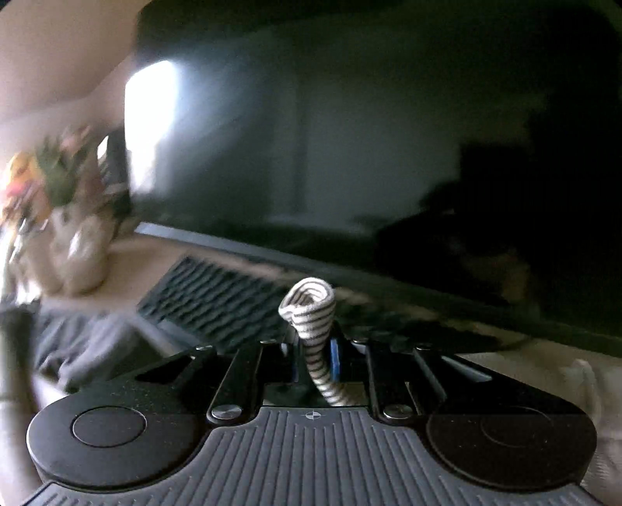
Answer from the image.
what depth is the point at (127, 276) at
Use centimeters. -> 49.6
Find the keyboard. Give the pixel, then the depth in centimeters. -> (218, 296), 35.0 cm
